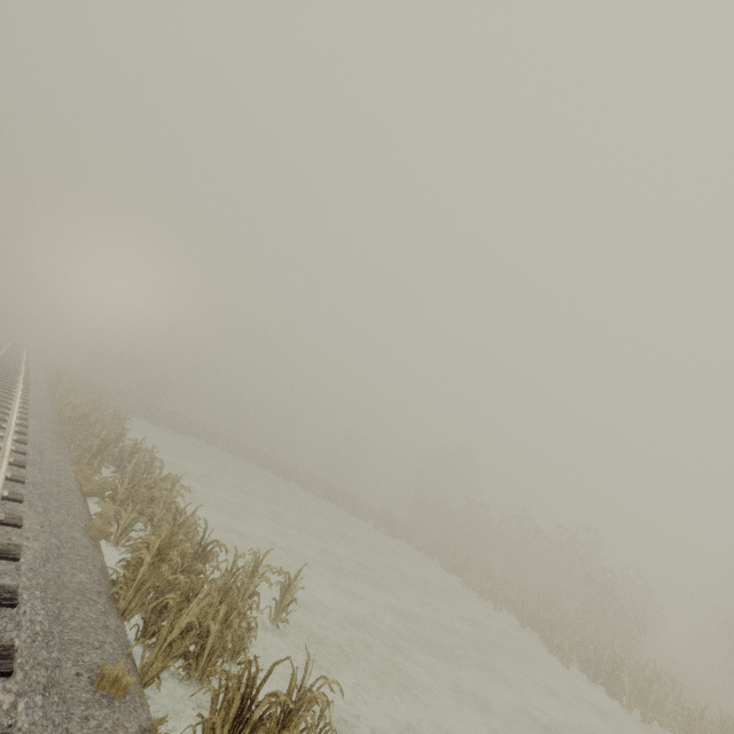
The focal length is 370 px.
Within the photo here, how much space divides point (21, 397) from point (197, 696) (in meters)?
17.9

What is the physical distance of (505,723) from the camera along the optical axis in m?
9.62

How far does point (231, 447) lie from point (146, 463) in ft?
94.4

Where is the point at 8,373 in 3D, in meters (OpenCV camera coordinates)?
(-22.31, 0.39, 22.84)

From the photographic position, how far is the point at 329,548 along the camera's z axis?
20.7 m

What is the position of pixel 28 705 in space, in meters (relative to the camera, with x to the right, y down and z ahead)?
(-3.22, 3.22, 3.48)

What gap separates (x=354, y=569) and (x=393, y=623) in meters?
5.64

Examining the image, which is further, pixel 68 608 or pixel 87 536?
pixel 87 536

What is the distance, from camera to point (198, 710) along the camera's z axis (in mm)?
5840

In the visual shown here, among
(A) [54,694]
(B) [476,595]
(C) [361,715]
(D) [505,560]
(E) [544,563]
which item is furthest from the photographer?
(D) [505,560]

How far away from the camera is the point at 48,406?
63.2 ft

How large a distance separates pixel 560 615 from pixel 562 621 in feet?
0.83

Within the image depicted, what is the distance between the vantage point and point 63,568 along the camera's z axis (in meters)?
6.11

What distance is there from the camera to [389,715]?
25.9 feet

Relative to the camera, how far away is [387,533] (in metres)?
32.6

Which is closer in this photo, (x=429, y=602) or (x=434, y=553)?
(x=429, y=602)

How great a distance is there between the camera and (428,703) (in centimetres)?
899

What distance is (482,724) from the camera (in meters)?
9.10

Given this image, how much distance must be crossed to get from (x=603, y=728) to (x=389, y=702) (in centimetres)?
908

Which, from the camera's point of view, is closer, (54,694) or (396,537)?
(54,694)

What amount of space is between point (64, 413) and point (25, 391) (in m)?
2.48

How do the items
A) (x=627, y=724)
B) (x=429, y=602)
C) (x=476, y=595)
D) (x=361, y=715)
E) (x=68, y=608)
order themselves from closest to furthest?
(x=68, y=608)
(x=361, y=715)
(x=627, y=724)
(x=429, y=602)
(x=476, y=595)

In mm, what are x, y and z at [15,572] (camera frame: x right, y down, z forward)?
(-5002, 2930, 5223)
